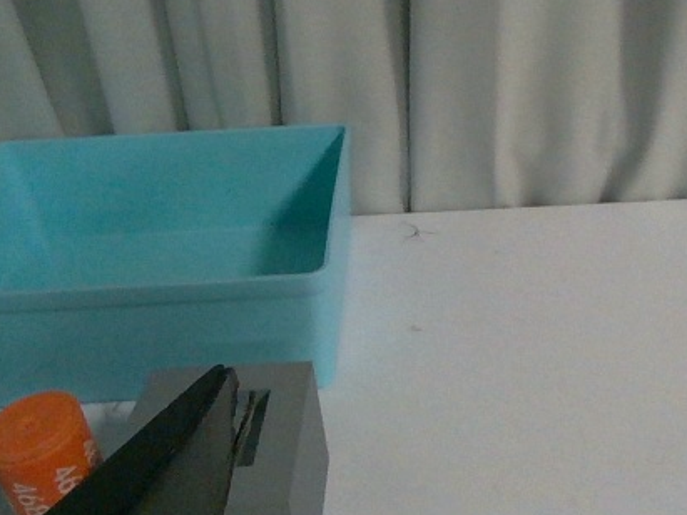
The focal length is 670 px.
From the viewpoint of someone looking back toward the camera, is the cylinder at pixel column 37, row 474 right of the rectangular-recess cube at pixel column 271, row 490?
yes
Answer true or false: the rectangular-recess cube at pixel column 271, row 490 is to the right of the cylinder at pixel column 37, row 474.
true
